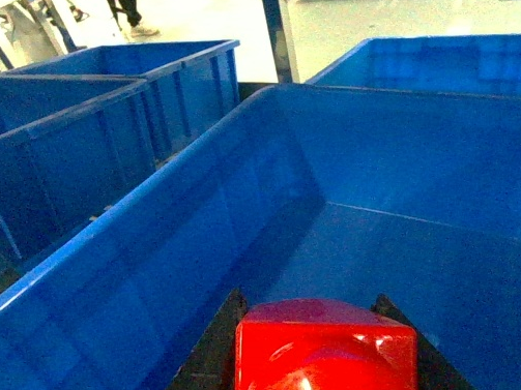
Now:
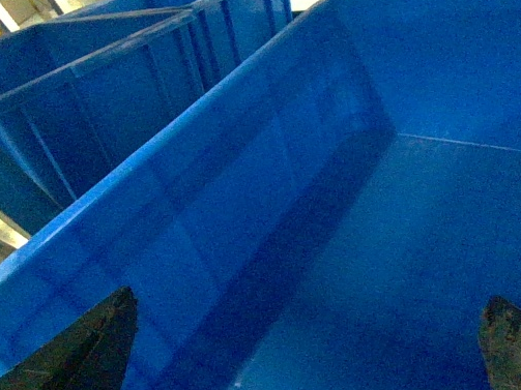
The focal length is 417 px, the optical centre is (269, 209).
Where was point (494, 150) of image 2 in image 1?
[407, 220]
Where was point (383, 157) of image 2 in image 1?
[315, 223]
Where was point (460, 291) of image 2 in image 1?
hidden
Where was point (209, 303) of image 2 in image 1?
[154, 358]
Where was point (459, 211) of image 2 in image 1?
[377, 273]
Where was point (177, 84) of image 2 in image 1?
[128, 146]
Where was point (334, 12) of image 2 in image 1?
[274, 100]
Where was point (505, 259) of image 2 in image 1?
[414, 315]
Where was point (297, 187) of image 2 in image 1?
[239, 249]
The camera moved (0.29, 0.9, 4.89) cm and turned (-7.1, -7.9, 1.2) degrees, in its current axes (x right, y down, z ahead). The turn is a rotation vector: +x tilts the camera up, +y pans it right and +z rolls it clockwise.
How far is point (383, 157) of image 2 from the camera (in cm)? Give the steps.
In image 1: (315, 223)
Lens distortion: small
Without the rotation = (315, 223) rotated by (7.1, 7.9, -1.2) degrees = (375, 169)
Parallax in y = 169 - 157 = 12 px
Pixels from centre = 169 - 209 = -40 px
Depth = (focal length * move down - pixels from centre * move ahead) / parallax = (417 * 0.9 - (-40) * 4.89) / 12 = (375.3 - (-195.6)) / 12 = 570.9 / 12 = 47.6 cm
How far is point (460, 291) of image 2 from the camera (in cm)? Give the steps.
In image 1: hidden, so can't triangulate
Depth ~ 33.4 cm
